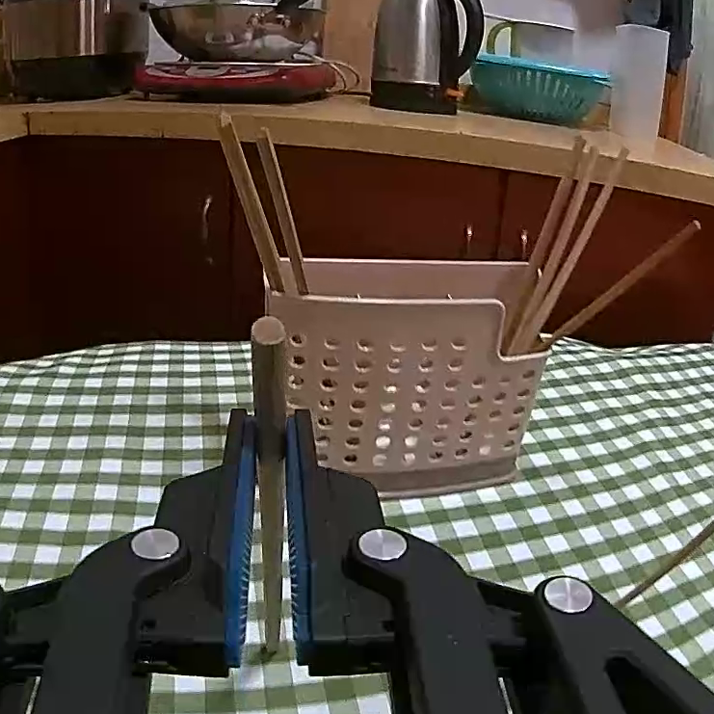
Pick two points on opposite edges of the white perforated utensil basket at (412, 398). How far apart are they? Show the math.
True size: about 15.7 cm
Edge pixels: (407, 261), (407, 494)
Apparent size = 494 - 261 = 233 px
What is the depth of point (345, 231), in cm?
80.4
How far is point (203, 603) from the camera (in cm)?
6.8
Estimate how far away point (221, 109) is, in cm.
82.5
